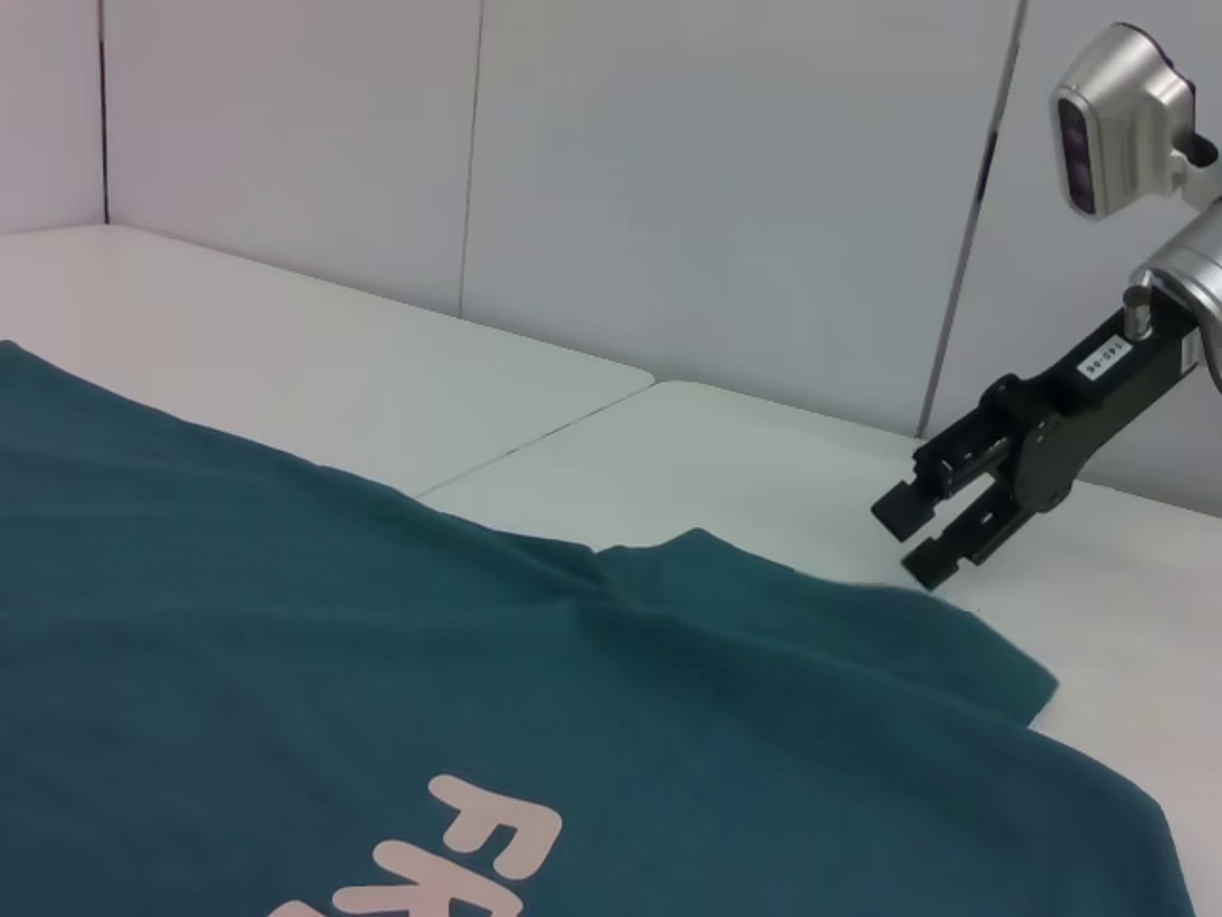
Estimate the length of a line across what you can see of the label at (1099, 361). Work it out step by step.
Physical size ≈ 2.4 cm
Edge pixels: (1083, 376), (1125, 340)
Size in the image = √((1125 − 1083)² + (376 − 340)²) = 55 px
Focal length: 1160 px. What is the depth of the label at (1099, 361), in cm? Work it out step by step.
Distance = focal length × physical size / size in the image = 1160 × 2.4 / 55 = 50.6 cm
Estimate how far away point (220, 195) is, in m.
1.043
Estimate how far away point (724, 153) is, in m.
0.822
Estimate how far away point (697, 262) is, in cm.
85.6
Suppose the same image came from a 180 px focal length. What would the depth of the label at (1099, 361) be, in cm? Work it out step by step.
Distance = focal length × physical size / size in the image = 180 × 2.4 / 55 = 7.9 cm
